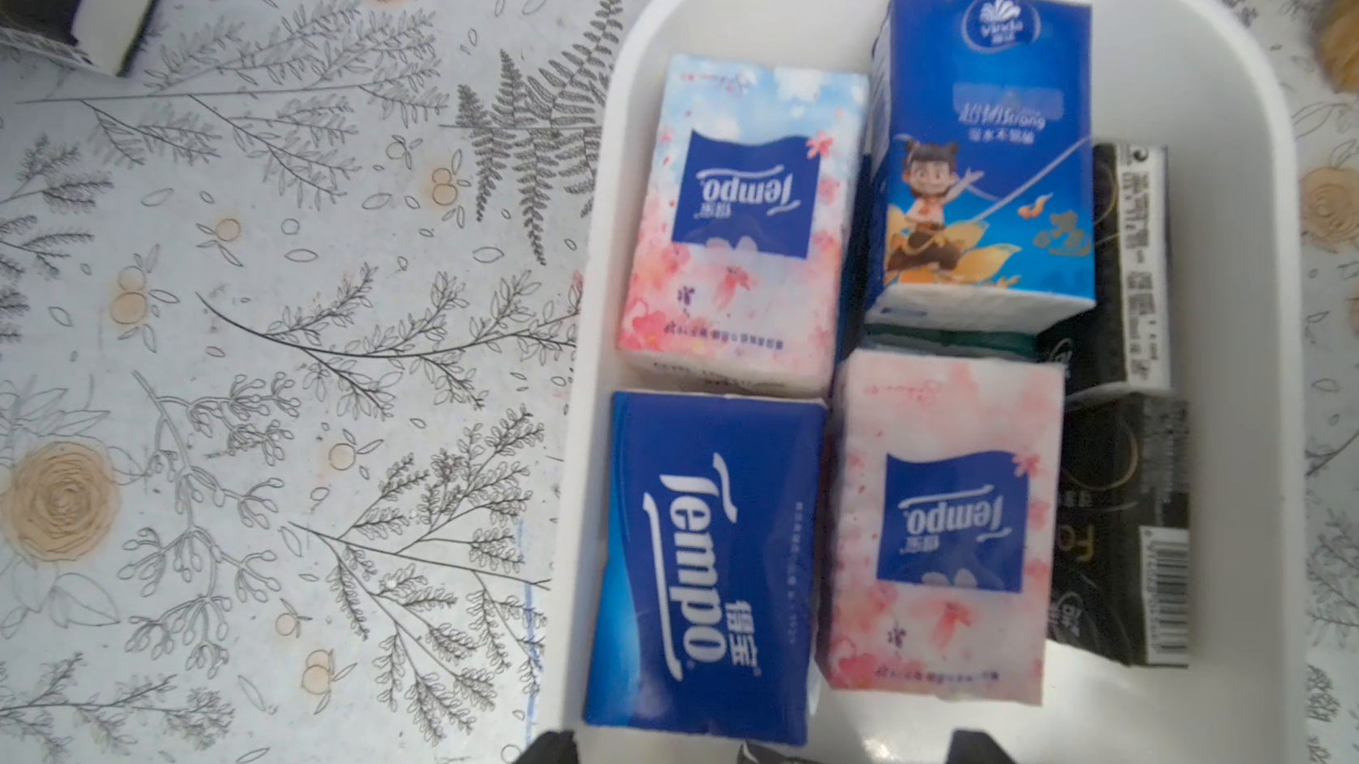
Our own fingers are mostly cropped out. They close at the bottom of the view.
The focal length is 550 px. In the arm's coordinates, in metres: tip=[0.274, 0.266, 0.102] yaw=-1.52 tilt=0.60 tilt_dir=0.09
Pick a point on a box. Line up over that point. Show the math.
Box: pixel (1233, 724)
Spot straight below the gripper: (767, 715)
Error right in the image ≈ 0.110 m
Error up in the image ≈ -0.005 m
Image right, in the arm's axes = (cos(yaw), sin(yaw)) = (cos(-1.52), sin(-1.52)) = (0.051, -0.999)
Image up, in the arm's axes = (-sin(yaw), cos(yaw)) = (0.999, 0.051)
Move = error right * image right + error up * image up = 0.110 * (0.051, -0.999) + (-0.005) * (0.999, 0.051) = (0.001, -0.110) m
Target = tip + move = (0.274, 0.266) + (0.001, -0.110) = (0.275, 0.156) m
Distance to move = sqrt(0.001^2 + (-0.110)^2) = 0.110 m
Lined up already (within 0.02 m)? 0.110 >= 0.02, so no
